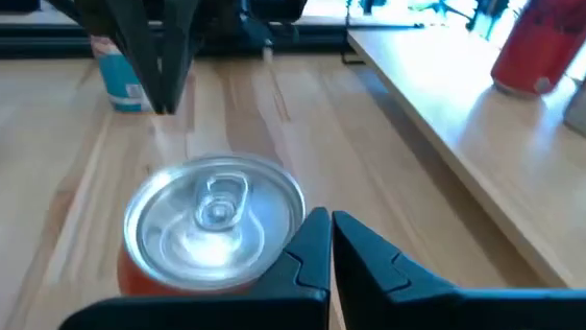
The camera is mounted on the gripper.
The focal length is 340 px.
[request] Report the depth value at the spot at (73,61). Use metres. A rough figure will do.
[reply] Roughly 0.44 m.
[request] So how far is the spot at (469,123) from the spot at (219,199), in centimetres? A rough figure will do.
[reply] Roughly 25 cm.
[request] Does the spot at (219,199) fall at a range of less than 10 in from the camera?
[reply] Yes.
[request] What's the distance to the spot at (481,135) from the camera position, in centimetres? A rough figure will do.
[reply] Roughly 29 cm.
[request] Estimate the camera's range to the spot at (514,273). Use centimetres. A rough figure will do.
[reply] Roughly 24 cm.
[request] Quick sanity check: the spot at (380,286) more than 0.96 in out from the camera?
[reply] Yes.
